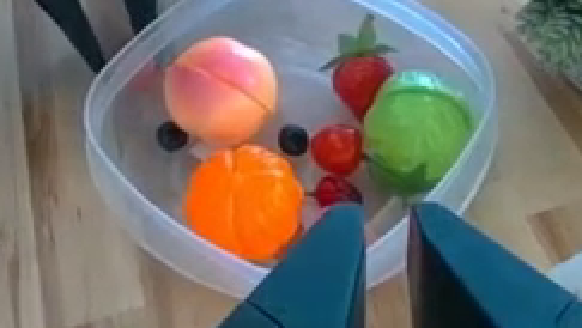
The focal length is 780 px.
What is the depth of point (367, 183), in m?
0.397
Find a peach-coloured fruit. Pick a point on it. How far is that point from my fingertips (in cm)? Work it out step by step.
Where the fingertips would meet: at (390, 237), depth ≈ 10.9 cm
Peach-coloured fruit: at (223, 89), depth ≈ 39.3 cm
Forward = object depth - fingertip depth = 39.3 - 10.9 = 28.4 cm
Right of the fingertips ≈ -5.6 cm
Down from the fingertips ≈ -2.6 cm
Total distance = √(forward² + right² + down²) = √(28.4² + (-5.6)² + (-2.6)²) = 29.1 cm
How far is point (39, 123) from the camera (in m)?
0.431
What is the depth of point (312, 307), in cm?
7.3
